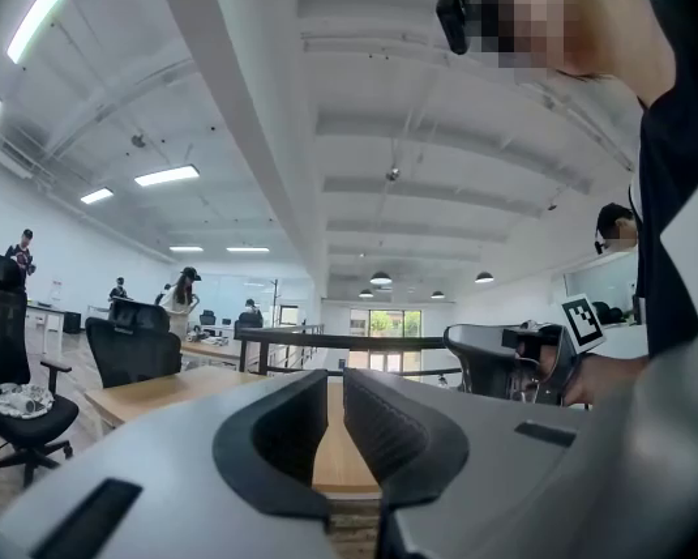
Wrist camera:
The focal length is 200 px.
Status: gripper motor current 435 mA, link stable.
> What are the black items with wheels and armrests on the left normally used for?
Sitting at a desk
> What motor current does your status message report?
435 mA
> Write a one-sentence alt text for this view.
A wrist-level view past gripper jaws shows a bright white office with desks, black chairs and several people wearing dark caps.
> How much distance separates the camera from the surface at (209, 118)?
2.00 meters
> For this image, determine the depth of the table located at (166, 391).
0.59 meters
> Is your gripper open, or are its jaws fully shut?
Slightly open
